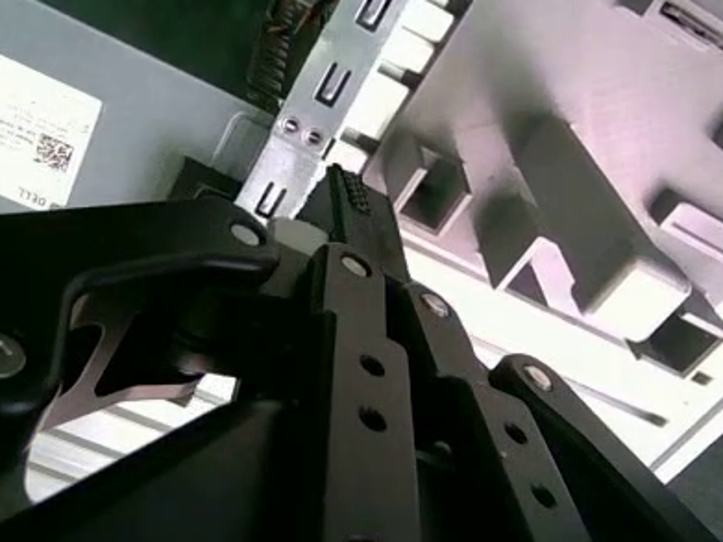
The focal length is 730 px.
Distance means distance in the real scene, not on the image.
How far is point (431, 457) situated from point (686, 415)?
0.447 m

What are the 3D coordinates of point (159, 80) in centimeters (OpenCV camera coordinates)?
(-5.6, -5.3, 19.7)

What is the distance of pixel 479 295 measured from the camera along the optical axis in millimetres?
433

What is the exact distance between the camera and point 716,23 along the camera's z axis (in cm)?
32.3

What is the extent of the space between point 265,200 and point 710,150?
0.271 meters

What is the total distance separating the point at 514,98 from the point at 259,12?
139 mm

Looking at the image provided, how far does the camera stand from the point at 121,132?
0.670ft

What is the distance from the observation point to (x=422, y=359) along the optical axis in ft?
0.366

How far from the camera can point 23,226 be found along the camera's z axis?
90 millimetres

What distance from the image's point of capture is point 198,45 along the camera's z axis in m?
0.219

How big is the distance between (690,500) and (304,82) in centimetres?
181.4

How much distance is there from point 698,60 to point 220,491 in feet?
1.155

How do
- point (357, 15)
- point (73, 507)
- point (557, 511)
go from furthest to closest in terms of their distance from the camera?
point (357, 15)
point (557, 511)
point (73, 507)

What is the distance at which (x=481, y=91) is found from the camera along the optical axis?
1.183 ft

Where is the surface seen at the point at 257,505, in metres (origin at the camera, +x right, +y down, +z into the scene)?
(-0.011, 0.024, 0.074)

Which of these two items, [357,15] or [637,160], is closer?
[357,15]

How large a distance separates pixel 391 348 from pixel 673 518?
0.043 metres

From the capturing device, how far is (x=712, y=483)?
5.579 ft

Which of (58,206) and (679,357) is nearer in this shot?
(58,206)

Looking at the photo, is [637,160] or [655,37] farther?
[637,160]

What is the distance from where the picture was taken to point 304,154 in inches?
7.71

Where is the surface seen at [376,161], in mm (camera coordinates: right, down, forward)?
(7, -56, 380)

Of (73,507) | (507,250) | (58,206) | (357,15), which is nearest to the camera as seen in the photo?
(73,507)
